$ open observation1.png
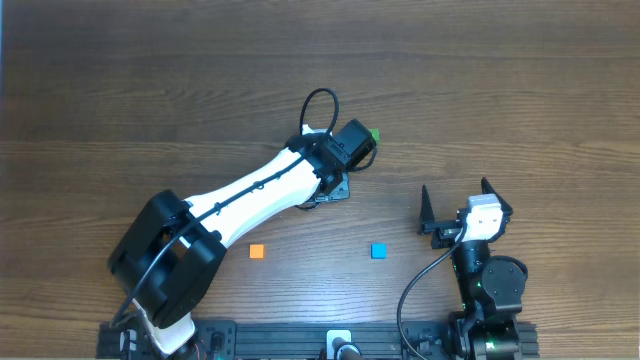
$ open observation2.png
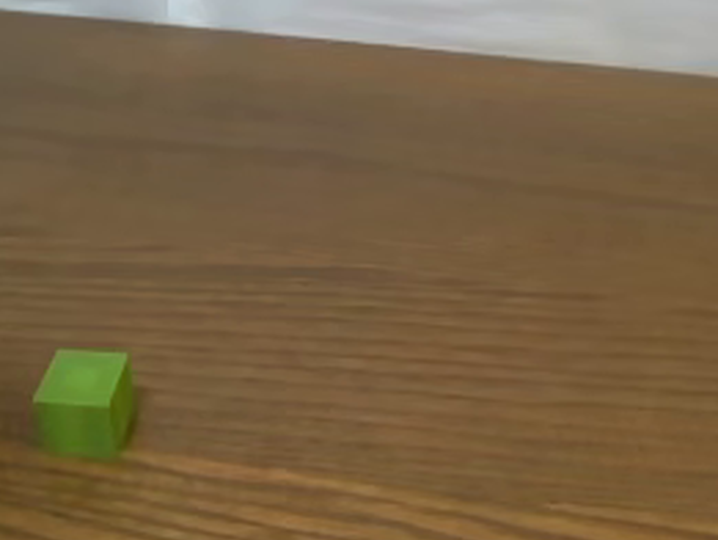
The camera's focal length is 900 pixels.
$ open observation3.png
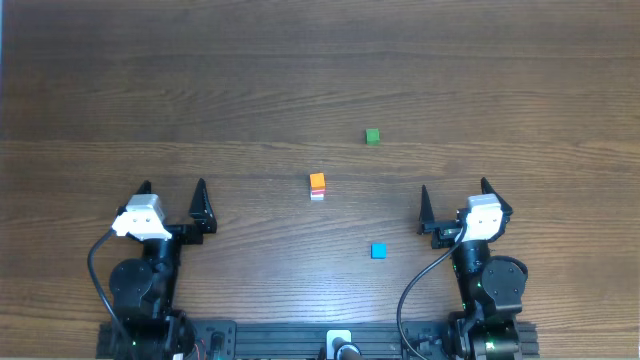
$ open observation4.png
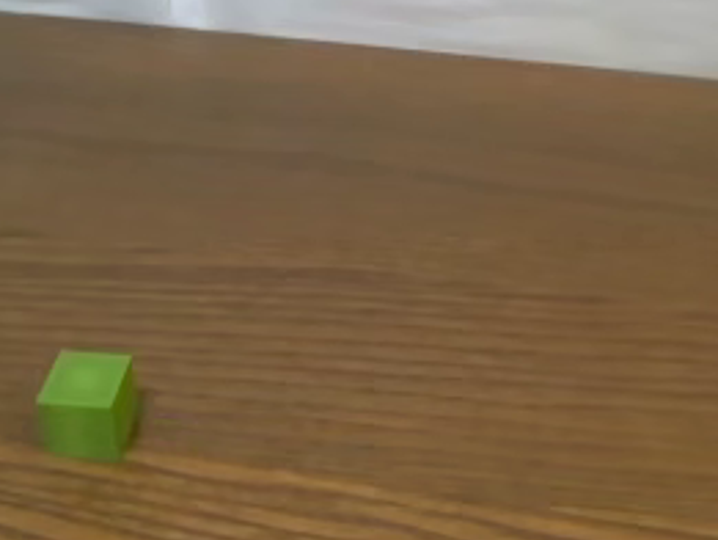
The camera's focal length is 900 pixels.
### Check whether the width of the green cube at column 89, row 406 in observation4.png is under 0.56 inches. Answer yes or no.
No

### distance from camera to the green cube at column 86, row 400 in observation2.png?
Estimated at 12.0 inches.

